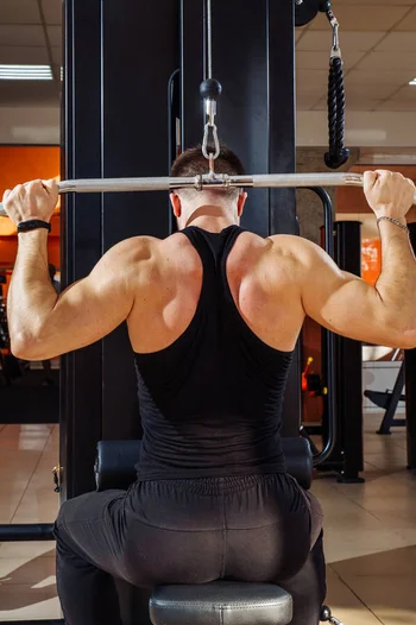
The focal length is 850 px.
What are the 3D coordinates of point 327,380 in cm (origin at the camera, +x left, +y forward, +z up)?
(-39, 281, -22)

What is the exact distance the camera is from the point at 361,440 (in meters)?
5.61

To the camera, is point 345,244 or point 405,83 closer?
point 345,244

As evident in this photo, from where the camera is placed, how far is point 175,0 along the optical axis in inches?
93.5

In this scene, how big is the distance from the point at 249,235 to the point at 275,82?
2.52 ft

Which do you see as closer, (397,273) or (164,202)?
(397,273)

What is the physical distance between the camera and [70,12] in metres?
2.38

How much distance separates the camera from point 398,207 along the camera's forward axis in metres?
1.80

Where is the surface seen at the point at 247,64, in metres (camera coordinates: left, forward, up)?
(-0.11, 2.38, 0.69)

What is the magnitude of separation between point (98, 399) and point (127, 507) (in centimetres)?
72

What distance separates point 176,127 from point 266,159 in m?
0.29

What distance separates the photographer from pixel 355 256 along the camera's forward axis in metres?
5.60

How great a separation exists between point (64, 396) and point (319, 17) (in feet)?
16.8

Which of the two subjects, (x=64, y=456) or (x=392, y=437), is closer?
(x=64, y=456)

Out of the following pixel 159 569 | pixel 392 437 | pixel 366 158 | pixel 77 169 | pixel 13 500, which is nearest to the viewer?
pixel 159 569

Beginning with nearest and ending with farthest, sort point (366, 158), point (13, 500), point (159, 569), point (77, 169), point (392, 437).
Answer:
point (159, 569) < point (77, 169) < point (13, 500) < point (392, 437) < point (366, 158)

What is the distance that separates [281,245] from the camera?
1.81 metres

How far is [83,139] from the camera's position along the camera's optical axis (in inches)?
92.8

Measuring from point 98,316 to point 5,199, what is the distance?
326 mm

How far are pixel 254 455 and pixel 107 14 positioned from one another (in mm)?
1328

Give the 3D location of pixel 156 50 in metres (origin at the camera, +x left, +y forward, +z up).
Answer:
(0.14, 2.36, 0.73)

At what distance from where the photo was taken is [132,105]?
2.35 m

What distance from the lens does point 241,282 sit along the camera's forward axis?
1.72 m
